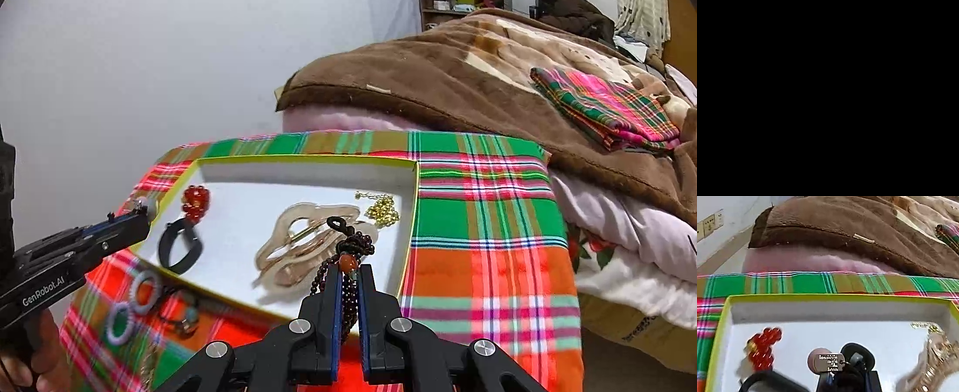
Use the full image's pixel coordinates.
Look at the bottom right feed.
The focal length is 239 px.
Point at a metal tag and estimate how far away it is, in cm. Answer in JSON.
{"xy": [830, 362], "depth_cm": 12.1}
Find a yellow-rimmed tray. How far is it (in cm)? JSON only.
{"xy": [714, 361], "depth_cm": 17.5}
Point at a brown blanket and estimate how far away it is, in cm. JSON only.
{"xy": [870, 226], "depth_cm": 47.9}
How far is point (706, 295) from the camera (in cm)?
26.7
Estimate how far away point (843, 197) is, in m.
0.549
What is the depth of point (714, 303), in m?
0.261
